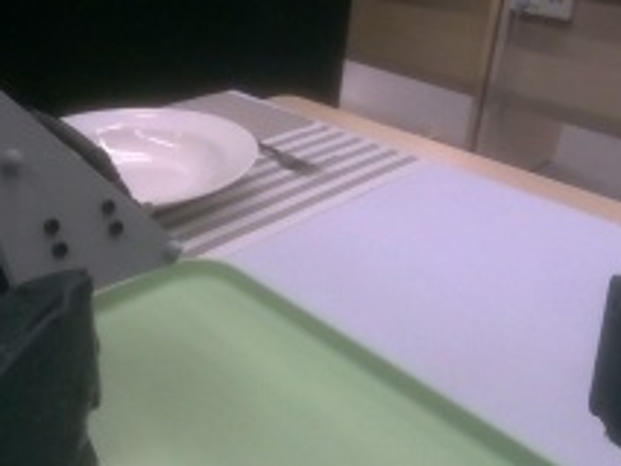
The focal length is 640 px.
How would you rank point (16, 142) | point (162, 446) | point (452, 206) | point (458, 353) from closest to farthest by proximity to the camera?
1. point (16, 142)
2. point (162, 446)
3. point (458, 353)
4. point (452, 206)

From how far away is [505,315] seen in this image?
415 mm

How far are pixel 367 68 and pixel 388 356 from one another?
4.264ft

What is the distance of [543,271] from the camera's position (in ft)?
1.526

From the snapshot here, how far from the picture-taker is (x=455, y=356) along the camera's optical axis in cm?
37.4

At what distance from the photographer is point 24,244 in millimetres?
178

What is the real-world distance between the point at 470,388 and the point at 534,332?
75 millimetres

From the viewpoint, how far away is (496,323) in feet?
1.333

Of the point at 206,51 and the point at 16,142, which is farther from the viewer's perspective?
the point at 206,51

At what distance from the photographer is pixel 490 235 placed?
508 millimetres

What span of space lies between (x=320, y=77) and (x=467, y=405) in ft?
3.842

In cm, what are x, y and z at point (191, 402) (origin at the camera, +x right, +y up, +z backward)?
(-6.1, -8.8, -32.4)

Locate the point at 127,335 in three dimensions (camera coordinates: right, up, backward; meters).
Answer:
(-0.108, -0.060, -0.369)

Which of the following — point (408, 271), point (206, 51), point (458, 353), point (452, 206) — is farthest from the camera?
point (206, 51)

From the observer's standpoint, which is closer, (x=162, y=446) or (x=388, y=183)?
(x=162, y=446)

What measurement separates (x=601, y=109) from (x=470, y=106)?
274 mm

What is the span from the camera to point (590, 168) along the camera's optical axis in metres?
1.321

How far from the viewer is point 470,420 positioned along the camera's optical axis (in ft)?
1.044

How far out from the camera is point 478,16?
4.353ft

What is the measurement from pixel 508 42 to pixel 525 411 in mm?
1120

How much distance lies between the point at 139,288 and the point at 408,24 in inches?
47.42

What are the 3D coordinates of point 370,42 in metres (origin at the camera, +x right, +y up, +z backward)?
(0.141, 0.452, -1.541)

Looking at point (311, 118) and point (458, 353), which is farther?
point (311, 118)
